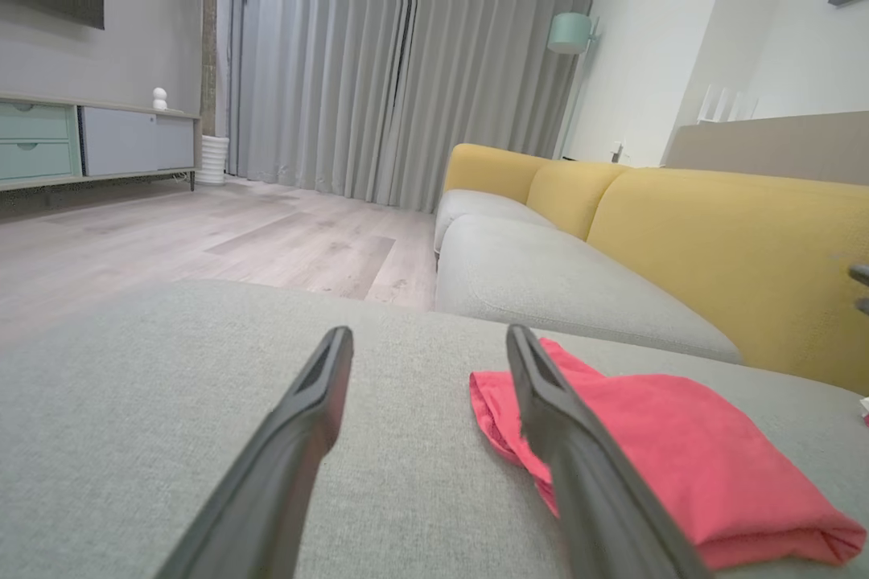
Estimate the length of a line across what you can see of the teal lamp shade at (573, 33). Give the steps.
Real size ≈ 31.6 cm
Opposite edges: (549, 30), (594, 37)
Size in the image = sqrt((594 - 549)^2 + (37 - 30)^2) = 46 px
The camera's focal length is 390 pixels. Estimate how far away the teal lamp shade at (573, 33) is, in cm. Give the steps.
Distance = focal length * real size / size in the image = 390 * 31.6 / 46 = 267.9 cm
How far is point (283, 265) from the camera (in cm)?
166.1
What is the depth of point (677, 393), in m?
0.314
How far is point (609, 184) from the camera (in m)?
1.646
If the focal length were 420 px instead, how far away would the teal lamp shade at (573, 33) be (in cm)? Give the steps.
Distance = focal length * real size / size in the image = 420 * 31.6 / 46 = 288.5 cm
